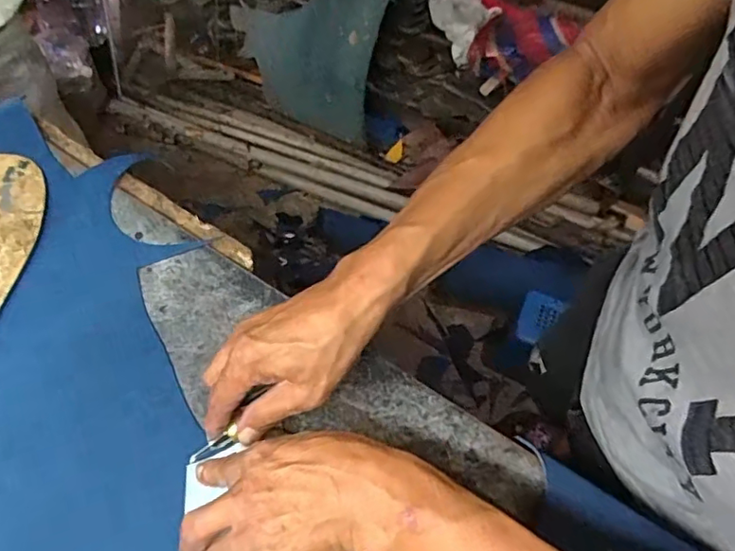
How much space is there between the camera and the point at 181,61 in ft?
5.73

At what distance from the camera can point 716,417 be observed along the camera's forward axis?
0.35 metres

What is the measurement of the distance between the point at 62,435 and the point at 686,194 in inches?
17.40

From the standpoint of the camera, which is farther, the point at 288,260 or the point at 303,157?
the point at 303,157

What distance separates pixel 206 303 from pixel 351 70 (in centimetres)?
117.0

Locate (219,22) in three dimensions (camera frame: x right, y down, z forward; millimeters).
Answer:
(-481, -812, 1733)

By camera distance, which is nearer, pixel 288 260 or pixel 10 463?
pixel 10 463

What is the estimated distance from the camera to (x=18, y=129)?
528mm

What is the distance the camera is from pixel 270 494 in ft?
1.03

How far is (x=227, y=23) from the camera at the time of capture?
1.73m

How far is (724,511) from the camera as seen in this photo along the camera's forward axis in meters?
0.34

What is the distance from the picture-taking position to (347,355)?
35.2 cm

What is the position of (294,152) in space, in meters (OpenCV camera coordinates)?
(-0.241, -0.391, 1.748)

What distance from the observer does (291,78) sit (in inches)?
67.95

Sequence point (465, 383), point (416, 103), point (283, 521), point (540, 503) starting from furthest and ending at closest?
point (416, 103), point (465, 383), point (540, 503), point (283, 521)

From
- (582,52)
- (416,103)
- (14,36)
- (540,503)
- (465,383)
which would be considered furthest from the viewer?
(416,103)

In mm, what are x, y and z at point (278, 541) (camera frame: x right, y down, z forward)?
(-49, 141, 304)

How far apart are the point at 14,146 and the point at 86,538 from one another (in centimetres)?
36.8

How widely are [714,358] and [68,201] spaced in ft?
1.69

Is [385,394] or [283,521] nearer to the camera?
[283,521]

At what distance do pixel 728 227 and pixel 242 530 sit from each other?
306mm

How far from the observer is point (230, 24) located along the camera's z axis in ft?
5.67

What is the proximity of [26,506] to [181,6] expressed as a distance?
172.1 centimetres
